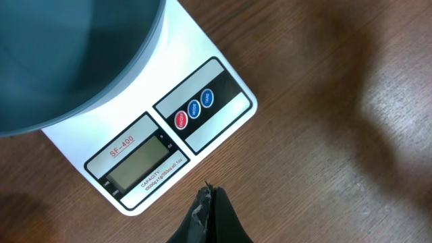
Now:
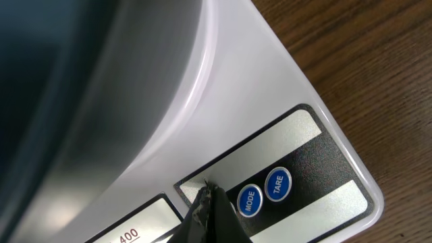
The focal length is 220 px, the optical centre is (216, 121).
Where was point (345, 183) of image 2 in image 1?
[238, 93]
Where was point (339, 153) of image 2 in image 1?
[233, 79]
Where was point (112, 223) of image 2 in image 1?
[115, 135]
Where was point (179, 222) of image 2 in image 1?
[157, 127]
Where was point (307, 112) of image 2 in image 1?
[216, 60]
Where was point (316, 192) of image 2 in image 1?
[225, 100]
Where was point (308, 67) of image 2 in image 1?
[217, 42]
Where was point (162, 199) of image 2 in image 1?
[146, 115]
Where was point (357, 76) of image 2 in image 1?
[241, 45]
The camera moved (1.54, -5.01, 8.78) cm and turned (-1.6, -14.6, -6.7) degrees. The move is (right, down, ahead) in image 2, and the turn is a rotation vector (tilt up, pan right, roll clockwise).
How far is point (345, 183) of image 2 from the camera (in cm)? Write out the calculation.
Match in image 1: (238, 93)
Lens distortion: small
With the camera's turn undone = (238, 93) rotated by (1.6, 14.6, 6.7) degrees = (301, 91)
Parallax in y = 91 - 183 = -92 px
Pixels from centre = 91 - 121 = -30 px
Depth = (focal length · move down - pixels from centre · move ahead) / parallax = (220 · (-5.01) - (-30) · 8.78) / (-92) = (-1102.2 - (-263.4)) / (-92) = -838.8 / (-92) = 9.1 cm
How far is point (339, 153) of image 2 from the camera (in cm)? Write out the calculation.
Match in image 1: (233, 79)
Lens distortion: small
With the camera's turn undone = (233, 79) rotated by (1.6, 14.6, 6.7) degrees = (298, 76)
Parallax in y = 76 - 153 = -77 px
Pixels from centre = 76 - 121 = -45 px
Depth = (focal length · move down - pixels from centre · move ahead) / parallax = (220 · (-5.01) - (-45) · 8.78) / (-77) = (-1102.2 - (-395.1)) / (-77) = -707.1 / (-77) = 9.2 cm
